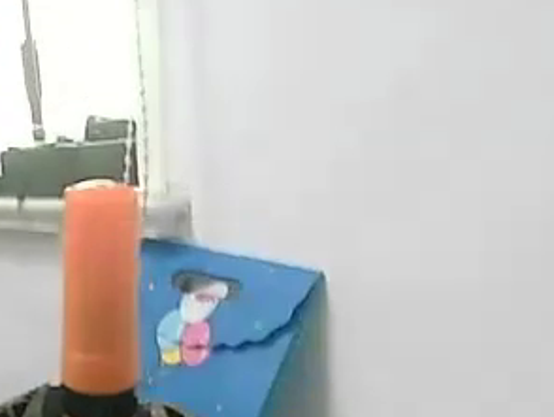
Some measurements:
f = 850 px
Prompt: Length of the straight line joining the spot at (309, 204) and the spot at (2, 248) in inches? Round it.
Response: 16 in.

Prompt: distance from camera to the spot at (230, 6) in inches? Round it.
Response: 26 in.

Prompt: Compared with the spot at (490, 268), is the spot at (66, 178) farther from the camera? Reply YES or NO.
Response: YES.

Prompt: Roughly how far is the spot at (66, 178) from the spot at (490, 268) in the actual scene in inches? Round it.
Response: 17 in.

